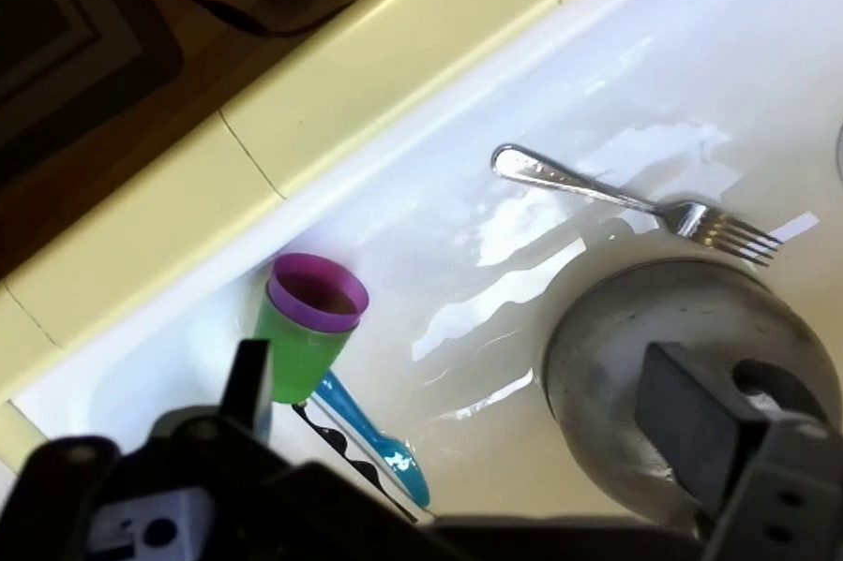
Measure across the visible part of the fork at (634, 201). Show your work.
Physical size ≈ 22.1 cm
Edge pixels: (494, 153), (777, 250)
Apparent size = √((777 − 494)² + (250 − 153)²) = 299 px
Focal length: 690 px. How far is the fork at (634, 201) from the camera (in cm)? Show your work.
Depth = focal length × physical size / apparent size = 690 × 22.1 / 299 = 51.0 cm
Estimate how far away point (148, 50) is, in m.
1.251
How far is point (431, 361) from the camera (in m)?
0.575
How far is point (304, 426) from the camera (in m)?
0.605
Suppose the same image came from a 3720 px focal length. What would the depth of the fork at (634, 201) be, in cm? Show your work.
Depth = focal length × physical size / apparent size = 3720 × 22.1 / 299 = 275.0 cm
